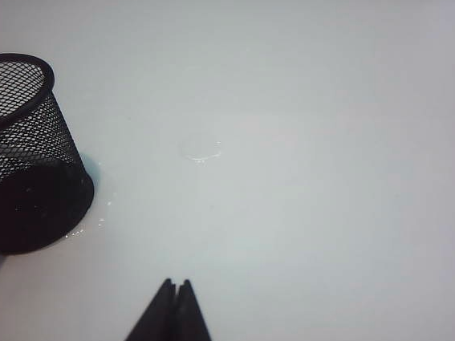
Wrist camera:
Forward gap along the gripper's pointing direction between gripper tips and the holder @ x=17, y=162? About 10.8 cm, forward only.
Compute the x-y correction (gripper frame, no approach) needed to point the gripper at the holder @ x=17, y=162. Move 10.3 cm to the left and 3.0 cm down.
